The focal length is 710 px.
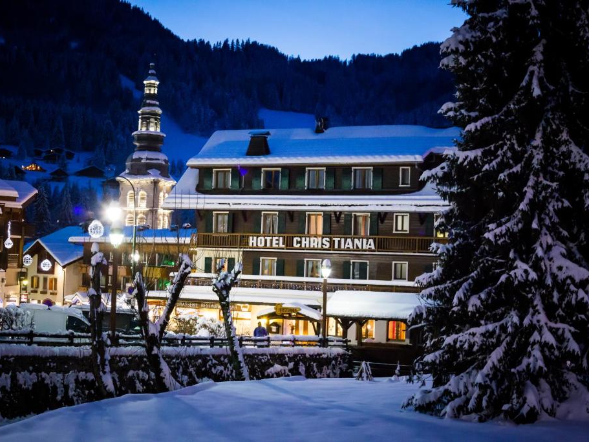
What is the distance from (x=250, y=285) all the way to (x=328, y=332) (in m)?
5.75

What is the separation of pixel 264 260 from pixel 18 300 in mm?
29136

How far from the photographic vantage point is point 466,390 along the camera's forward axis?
1417cm

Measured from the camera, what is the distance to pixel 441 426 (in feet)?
42.6

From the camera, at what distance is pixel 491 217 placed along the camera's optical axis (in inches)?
587

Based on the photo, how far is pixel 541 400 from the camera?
44.4ft

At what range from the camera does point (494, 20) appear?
48.3ft

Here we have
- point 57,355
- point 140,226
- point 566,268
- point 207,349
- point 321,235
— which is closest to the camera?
point 566,268

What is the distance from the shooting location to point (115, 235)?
2065 cm

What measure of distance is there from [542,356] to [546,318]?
75 cm

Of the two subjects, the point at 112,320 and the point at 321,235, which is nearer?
the point at 112,320

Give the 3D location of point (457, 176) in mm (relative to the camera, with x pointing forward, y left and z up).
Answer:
(15259, -3465, 935)

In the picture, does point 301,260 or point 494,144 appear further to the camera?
point 301,260

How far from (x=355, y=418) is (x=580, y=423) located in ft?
13.5

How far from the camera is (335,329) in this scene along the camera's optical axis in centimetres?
4493

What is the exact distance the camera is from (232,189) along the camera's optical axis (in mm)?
47809

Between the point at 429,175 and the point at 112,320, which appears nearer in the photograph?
the point at 429,175

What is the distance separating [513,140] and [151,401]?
9546mm

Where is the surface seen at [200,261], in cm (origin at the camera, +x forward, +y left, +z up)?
(4902, 645, -276)

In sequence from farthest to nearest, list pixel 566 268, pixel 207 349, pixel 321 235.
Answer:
pixel 321 235 → pixel 207 349 → pixel 566 268

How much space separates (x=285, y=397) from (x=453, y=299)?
17.7ft

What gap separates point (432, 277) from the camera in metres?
15.4

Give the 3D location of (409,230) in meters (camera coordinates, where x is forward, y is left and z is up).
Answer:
(44.51, -7.15, -0.60)
